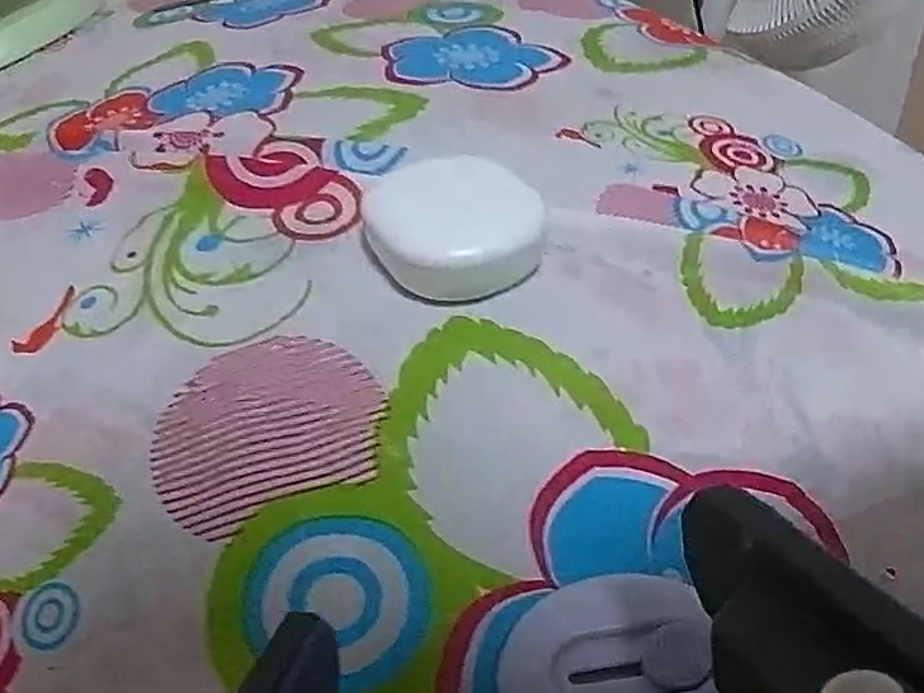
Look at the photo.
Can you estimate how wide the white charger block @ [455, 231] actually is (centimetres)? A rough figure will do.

5 cm.

